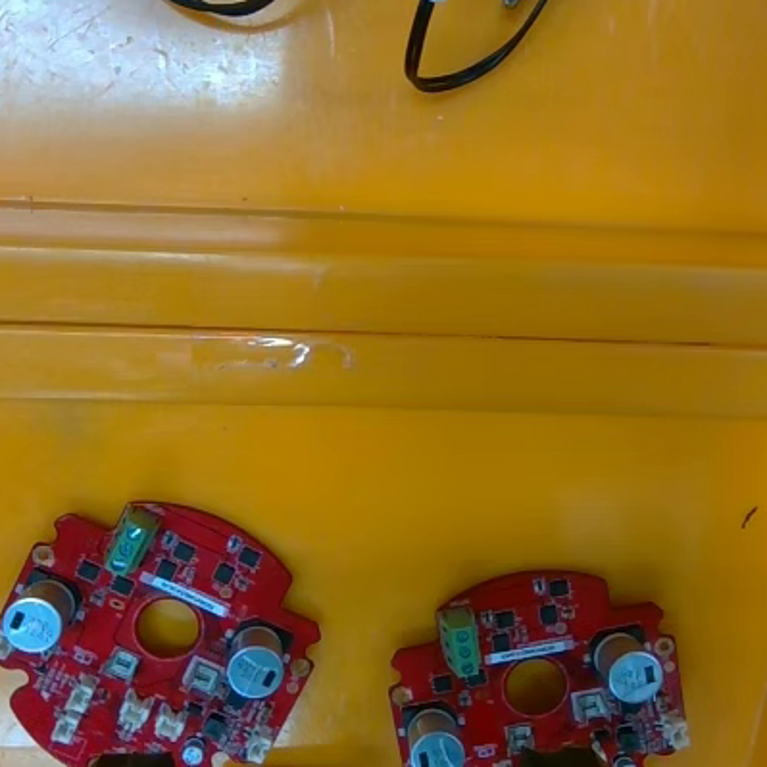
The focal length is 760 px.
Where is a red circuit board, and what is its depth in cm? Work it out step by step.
Location: (222, 575)
Edges: (17, 578), (289, 714)
Span in pixels = √((289 − 17)² + (714 − 578)²) = 304 px
True span ≈ 9.2 cm
Distance from the camera = focal length × true span / span in pixels = 760 × 9.2 / 304 = 23.0 cm
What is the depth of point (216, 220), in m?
0.200
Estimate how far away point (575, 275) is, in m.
0.146
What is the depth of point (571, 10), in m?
0.191
